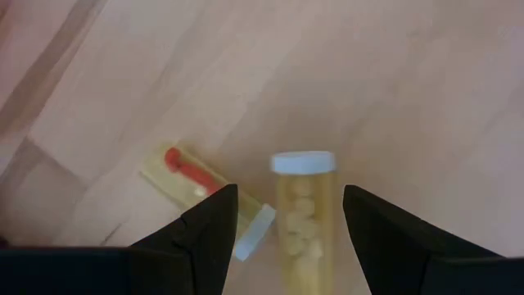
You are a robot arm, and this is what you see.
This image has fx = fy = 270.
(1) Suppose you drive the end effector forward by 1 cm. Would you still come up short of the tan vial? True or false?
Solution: True
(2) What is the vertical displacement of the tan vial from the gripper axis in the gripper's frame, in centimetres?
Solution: Nudge it 3.0 cm down.
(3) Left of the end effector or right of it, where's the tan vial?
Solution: Right.
